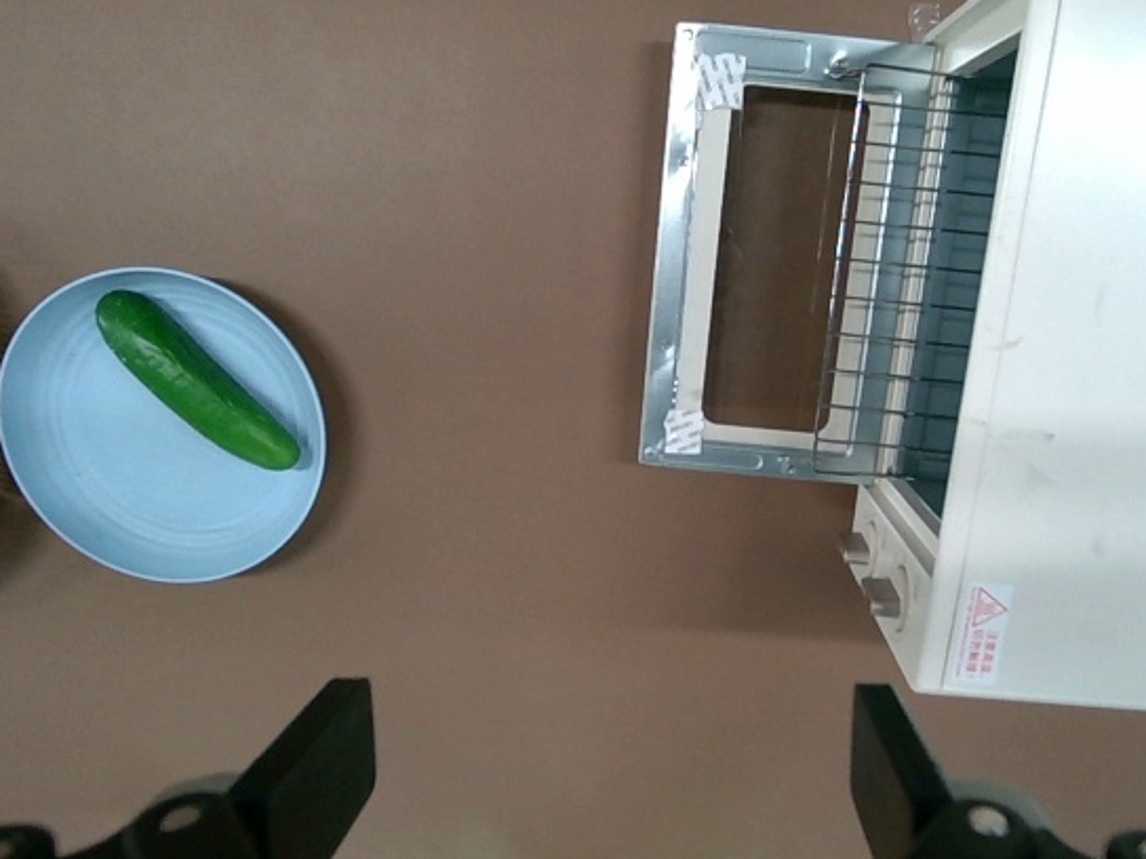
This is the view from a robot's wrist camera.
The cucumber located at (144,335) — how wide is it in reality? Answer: 0.041 metres.
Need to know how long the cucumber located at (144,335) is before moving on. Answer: 0.161 metres.
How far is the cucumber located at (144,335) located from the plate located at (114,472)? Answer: 0.121 metres.
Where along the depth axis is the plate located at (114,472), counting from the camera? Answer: 0.586 metres.
